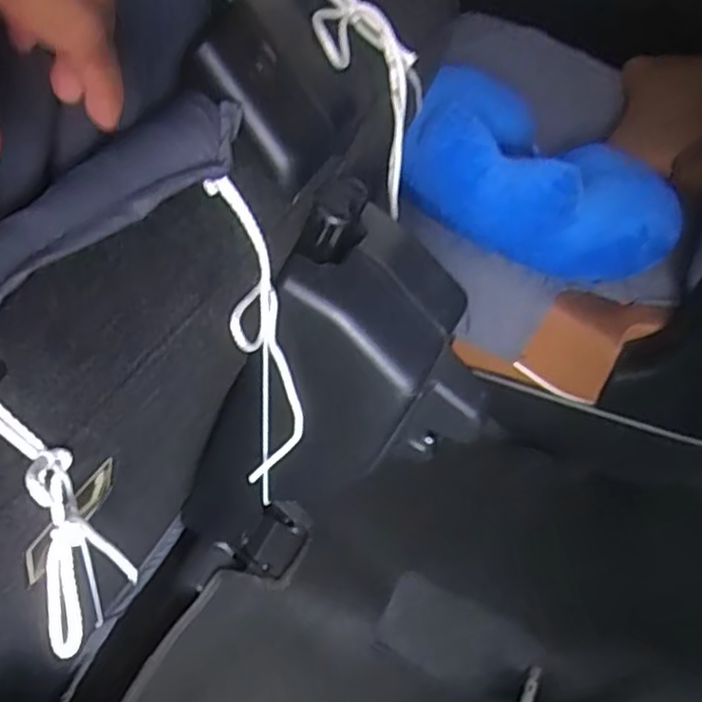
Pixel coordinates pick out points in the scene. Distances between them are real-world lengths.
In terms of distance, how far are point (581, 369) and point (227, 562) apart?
0.418 metres

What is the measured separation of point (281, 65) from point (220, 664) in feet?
1.766

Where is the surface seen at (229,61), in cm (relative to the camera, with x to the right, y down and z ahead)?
(-6.0, -14.1, 33.7)

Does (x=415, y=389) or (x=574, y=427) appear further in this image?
(x=574, y=427)

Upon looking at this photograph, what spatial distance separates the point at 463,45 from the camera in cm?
100.7

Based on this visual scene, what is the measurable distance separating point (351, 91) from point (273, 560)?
501mm

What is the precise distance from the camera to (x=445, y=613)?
715 mm

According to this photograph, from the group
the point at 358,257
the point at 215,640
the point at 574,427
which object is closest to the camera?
the point at 358,257

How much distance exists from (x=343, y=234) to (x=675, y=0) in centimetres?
82.6

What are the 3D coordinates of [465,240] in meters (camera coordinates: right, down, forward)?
(0.113, -0.109, 0.710)

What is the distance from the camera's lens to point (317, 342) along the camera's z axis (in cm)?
39.1

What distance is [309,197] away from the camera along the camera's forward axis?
373 millimetres

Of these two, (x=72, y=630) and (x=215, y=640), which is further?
(x=215, y=640)

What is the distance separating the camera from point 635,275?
28.82 inches

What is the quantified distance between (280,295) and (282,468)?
16.0 cm

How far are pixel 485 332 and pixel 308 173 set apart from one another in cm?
42.1

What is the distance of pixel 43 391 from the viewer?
0.241m

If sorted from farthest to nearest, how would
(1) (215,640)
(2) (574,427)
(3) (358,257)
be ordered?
(2) (574,427) > (1) (215,640) > (3) (358,257)

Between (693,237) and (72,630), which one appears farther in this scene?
(693,237)

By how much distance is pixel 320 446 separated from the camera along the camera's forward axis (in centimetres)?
45.6

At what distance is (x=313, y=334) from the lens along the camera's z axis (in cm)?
38.8

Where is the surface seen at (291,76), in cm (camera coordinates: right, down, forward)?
(-3.2, -14.2, 36.3)

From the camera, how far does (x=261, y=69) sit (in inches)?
13.86
